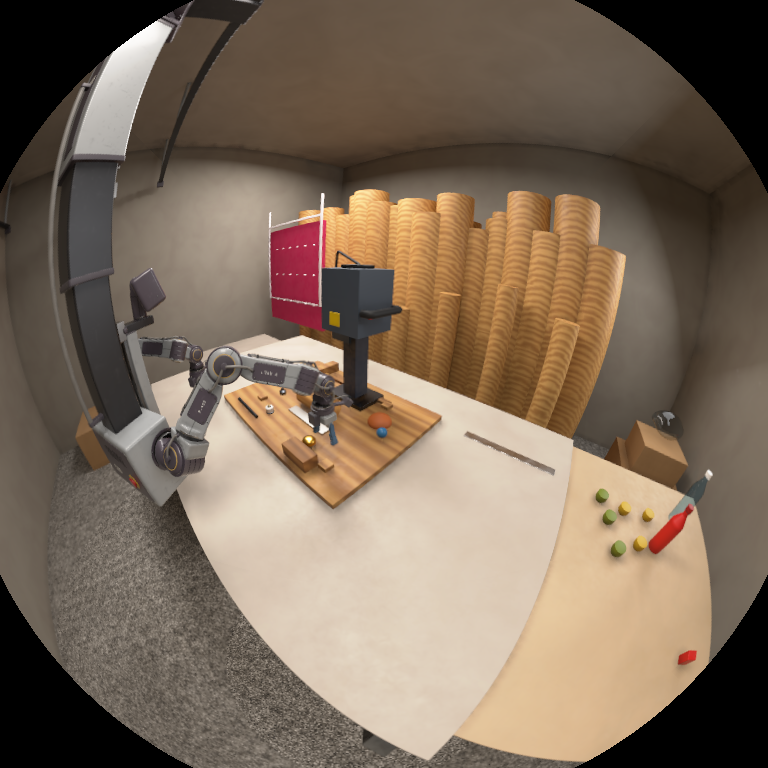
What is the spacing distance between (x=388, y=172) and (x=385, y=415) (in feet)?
10.499

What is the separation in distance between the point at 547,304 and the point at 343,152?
3.031 metres

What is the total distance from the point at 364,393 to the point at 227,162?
3056 millimetres

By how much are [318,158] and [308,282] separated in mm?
2175

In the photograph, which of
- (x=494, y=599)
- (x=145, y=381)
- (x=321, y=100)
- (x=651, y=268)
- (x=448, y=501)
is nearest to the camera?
(x=494, y=599)

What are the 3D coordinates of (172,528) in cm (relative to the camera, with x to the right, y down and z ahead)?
(-136.1, 93.0, 108.0)

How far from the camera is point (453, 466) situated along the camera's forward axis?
2.864 feet

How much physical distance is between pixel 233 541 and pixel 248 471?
0.281 meters

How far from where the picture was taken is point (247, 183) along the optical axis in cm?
206.0

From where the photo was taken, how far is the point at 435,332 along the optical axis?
179.0cm

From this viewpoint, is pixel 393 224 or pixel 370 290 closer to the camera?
pixel 370 290

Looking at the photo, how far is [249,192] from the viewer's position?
213.9 cm

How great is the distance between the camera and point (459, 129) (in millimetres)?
1546

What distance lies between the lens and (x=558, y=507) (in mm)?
671

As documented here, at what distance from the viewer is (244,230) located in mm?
2329

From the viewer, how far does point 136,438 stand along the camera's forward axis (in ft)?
1.317

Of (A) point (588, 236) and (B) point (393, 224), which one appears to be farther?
(B) point (393, 224)

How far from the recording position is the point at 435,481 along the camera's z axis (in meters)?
0.808

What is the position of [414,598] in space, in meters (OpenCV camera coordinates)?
(0.071, 0.501, 0.455)

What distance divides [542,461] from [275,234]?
2858mm

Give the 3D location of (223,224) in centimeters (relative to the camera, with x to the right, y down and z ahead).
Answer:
(-178.6, -177.5, 210.1)

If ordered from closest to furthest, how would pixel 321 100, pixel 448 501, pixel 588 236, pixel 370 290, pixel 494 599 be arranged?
pixel 494 599, pixel 448 501, pixel 370 290, pixel 588 236, pixel 321 100

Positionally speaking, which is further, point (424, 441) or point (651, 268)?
point (651, 268)
